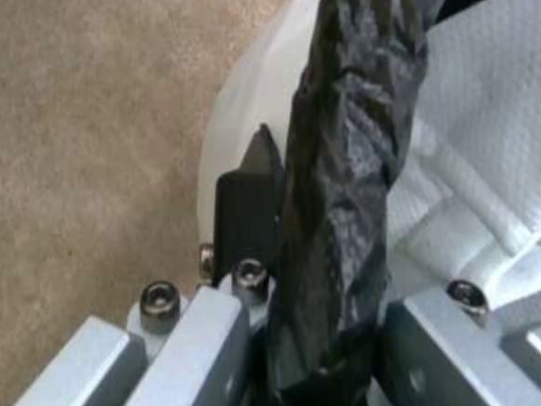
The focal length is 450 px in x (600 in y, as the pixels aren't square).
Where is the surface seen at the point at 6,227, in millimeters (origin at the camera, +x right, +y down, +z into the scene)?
(-220, 15, 361)

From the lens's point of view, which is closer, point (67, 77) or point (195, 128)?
point (67, 77)

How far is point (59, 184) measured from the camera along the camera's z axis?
0.39 metres

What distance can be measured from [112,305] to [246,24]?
0.890ft

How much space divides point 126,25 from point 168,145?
10.4cm

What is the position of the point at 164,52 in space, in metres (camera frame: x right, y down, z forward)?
(-0.110, -0.116, 0.455)

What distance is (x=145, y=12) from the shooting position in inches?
17.90

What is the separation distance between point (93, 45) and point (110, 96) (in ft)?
0.14

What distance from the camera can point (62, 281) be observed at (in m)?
0.37

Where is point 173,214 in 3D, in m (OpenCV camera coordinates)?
(-0.092, 0.008, 0.424)

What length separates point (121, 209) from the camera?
40.4cm

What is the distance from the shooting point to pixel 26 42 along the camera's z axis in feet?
1.30

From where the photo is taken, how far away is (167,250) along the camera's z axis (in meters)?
0.41

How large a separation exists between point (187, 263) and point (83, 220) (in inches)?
3.82

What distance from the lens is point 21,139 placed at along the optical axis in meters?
0.38

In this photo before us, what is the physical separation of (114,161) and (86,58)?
82mm

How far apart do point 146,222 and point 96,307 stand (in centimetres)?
7.1

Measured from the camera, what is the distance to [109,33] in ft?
1.42

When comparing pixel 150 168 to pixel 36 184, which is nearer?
pixel 36 184

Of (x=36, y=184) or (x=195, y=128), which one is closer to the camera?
(x=36, y=184)

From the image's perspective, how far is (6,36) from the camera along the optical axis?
390mm
